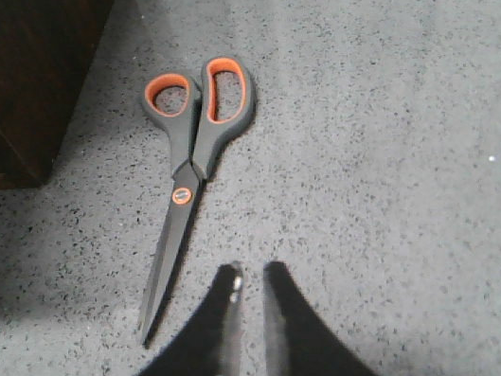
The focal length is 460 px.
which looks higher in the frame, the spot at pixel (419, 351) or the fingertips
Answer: The fingertips.
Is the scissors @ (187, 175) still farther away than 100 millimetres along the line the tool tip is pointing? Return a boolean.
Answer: True
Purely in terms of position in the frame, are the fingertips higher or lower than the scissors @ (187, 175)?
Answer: Lower.
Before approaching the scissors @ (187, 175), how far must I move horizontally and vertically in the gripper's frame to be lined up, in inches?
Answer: Left 1.4 inches; down 1.1 inches.
